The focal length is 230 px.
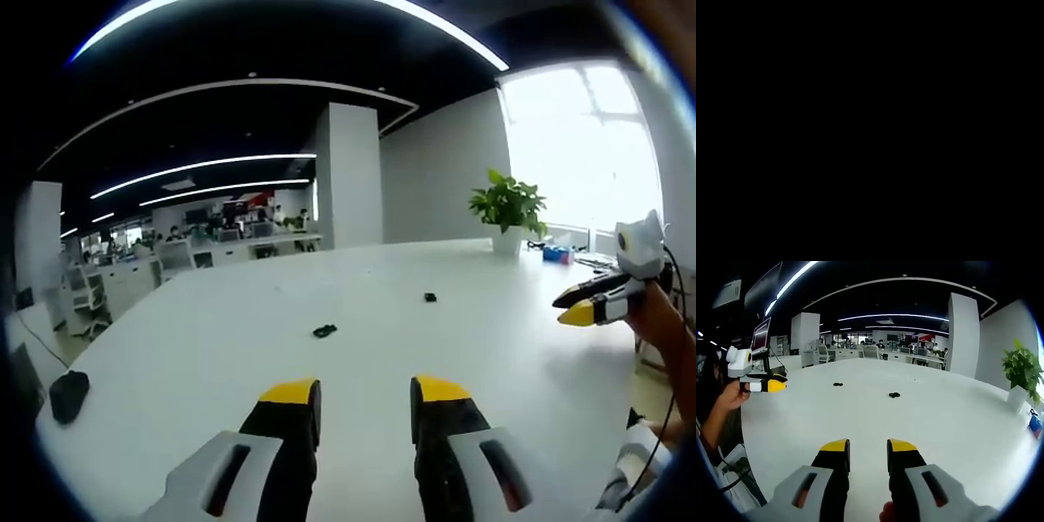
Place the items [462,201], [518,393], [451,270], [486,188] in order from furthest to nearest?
[462,201], [486,188], [451,270], [518,393]

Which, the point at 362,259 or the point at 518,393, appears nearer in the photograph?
the point at 518,393

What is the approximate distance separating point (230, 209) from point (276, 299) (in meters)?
4.331

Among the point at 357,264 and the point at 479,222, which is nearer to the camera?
the point at 357,264

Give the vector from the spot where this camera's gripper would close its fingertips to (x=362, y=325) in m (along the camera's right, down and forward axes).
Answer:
(0.008, 0.023, 0.195)

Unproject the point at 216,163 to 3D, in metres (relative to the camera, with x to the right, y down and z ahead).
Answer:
(-2.845, -2.199, 3.597)

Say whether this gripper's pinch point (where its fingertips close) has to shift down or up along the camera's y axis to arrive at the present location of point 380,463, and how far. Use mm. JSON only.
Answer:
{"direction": "down", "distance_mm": 73}

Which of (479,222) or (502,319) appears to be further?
(479,222)

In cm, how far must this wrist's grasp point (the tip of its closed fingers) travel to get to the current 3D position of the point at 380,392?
8.5

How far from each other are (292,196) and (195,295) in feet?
17.944

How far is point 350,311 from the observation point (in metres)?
0.370

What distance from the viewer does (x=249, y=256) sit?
205.1 cm

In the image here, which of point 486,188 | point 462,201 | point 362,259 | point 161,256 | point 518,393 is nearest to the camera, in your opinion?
point 518,393

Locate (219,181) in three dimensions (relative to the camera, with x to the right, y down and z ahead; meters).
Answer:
(-3.240, -2.140, 4.323)

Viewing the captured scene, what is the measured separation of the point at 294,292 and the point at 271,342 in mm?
213

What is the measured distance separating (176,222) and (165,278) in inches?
154.39

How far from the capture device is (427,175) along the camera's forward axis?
2.662 metres

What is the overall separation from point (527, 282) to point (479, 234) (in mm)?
2011

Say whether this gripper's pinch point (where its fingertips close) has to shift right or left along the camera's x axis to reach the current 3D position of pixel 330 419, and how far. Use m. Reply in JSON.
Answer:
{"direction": "left", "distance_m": 0.019}

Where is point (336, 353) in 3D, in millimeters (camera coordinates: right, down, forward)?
(-26, 91, 254)

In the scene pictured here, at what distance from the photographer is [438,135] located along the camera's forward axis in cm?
234.9

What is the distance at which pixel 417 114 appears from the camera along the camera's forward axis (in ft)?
8.062

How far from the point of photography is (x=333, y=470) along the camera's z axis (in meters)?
0.108

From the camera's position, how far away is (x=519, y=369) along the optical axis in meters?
0.182

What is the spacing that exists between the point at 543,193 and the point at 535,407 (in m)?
2.335

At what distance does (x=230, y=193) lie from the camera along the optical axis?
15.205 ft

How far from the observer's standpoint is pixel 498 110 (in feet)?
5.267
